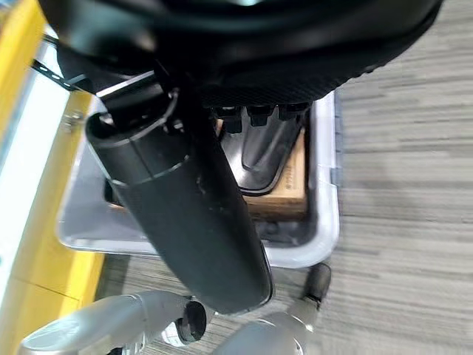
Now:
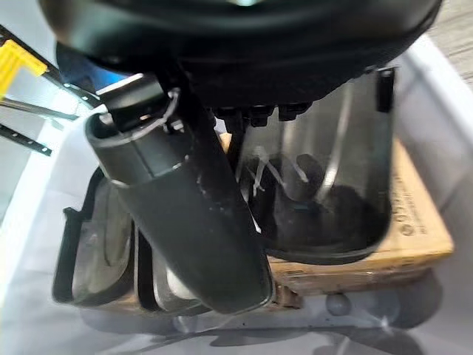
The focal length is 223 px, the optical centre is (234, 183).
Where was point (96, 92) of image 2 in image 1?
on the gripper
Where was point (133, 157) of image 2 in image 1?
on the gripper
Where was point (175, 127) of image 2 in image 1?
on the gripper
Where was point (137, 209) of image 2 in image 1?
on the gripper
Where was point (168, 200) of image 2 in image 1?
on the gripper
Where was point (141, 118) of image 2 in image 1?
on the gripper
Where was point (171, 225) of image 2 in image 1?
on the gripper
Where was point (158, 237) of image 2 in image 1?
on the gripper
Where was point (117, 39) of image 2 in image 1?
on the gripper
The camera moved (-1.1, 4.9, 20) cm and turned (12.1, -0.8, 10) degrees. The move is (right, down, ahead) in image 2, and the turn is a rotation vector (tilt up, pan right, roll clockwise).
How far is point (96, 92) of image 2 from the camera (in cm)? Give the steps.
Match in image 1: it moves with the camera, so can't triangulate
Depth by eye ≈ 5.3 cm
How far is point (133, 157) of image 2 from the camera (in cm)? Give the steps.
Match in image 1: it moves with the camera, so can't triangulate
Depth by eye ≈ 5.5 cm
